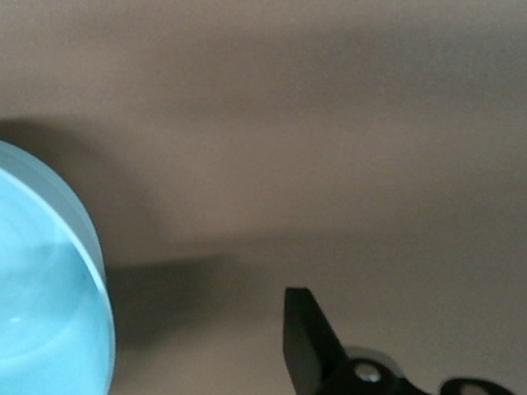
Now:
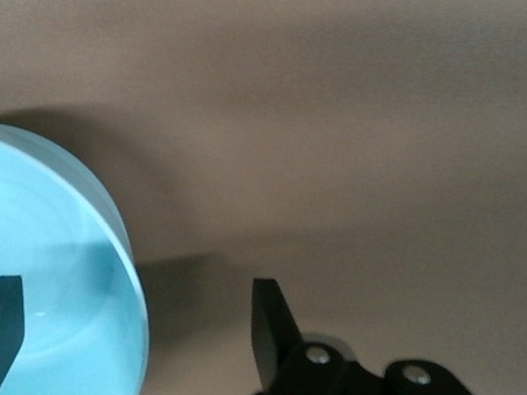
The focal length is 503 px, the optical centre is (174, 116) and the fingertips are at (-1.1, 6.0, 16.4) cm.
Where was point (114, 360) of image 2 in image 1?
[87, 364]
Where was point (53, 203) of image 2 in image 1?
[27, 212]
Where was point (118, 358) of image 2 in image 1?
[91, 362]
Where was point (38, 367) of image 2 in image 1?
[8, 373]
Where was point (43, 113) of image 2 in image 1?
[20, 123]
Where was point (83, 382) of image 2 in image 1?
[55, 387]
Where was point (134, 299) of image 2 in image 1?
[103, 305]
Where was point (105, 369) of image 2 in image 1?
[77, 374]
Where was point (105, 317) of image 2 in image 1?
[79, 323]
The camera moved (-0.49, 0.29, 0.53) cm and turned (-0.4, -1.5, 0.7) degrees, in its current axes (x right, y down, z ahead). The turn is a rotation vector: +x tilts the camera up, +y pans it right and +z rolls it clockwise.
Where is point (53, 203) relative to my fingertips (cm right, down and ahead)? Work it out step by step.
In image 1: (27, 212)
Lens distortion: small
Corrected for the turn = (27, 212) rotated by (0.4, 1.5, -0.7) degrees = (43, 209)
Shift in x = 43 − 53 = -10 px
Pixels from centre = 43 − 174 = -131 px
Depth = (focal length × move right − pixels from centre × move ahead) ÷ shift = (503 × (-0.49) − (-131) × 0.53) ÷ (-10) = (-246.47 − (-69.43)) ÷ (-10) = -177.04 ÷ (-10) = 17.7 cm
Right of the camera = (x − centre x) × depth ÷ focal length = (53 − 174) × 17.7 ÷ 503 = -4.3 cm
Down from the camera = (y − centre y) × depth ÷ focal length = (203 − 116) × 17.7 ÷ 503 = 3.1 cm
From the fingertips = (right, down, depth) − fingertips = (-4.3, 3.1, 17.7) − (-1.1, 6.0, 16.4) = (-3.2, -2.9, 1.3) cm
Between the fingers? no
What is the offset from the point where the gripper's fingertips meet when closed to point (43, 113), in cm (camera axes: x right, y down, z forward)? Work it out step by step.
In image 1: (20, 123)
Lens distortion: small
Corrected for the turn = (20, 123) rotated by (0.4, 1.5, -0.7) degrees = (34, 121)
Shift in x = 34 − 43 = -9 px, too small to triangulate
Estimated depth ≈ 16.8 cm
Right of the camera = (x − centre x) × depth ÷ focal length = (43 − 174) × 16.8 ÷ 503 = -4.4 cm
Down from the camera = (y − centre y) × depth ÷ focal length = (113 − 116) × 16.8 ÷ 503 = -0.1 cm
From the fingertips = (right, down, depth) − fingertips = (-4.4, -0.1, 16.8) − (-1.1, 6.0, 16.4) = (-3.3, -6.1, 0.4) cm
Between the fingers? no
